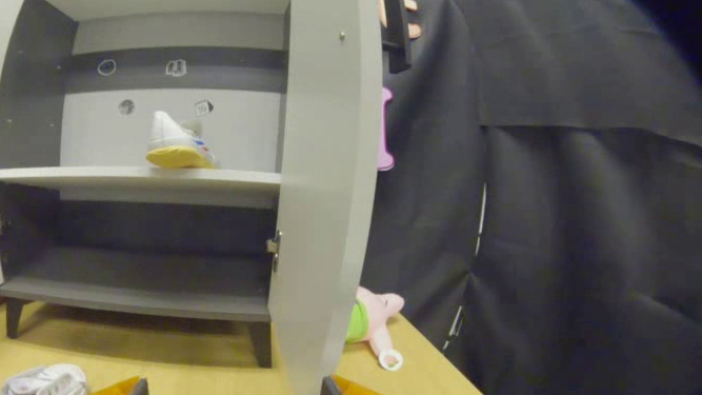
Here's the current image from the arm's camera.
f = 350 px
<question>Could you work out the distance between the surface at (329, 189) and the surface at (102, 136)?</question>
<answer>62.3 cm</answer>
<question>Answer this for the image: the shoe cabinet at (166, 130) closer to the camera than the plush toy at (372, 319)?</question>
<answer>yes</answer>
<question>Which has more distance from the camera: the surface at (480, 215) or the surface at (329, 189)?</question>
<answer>the surface at (480, 215)</answer>
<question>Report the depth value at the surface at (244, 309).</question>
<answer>42.3 cm</answer>
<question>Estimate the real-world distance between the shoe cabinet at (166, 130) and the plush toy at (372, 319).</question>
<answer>49.7 cm</answer>
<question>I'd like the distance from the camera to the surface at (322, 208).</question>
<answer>24.9 cm</answer>
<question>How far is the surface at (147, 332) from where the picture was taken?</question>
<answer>46.5 cm</answer>
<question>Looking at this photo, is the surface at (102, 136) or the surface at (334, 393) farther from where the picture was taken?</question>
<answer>the surface at (102, 136)</answer>
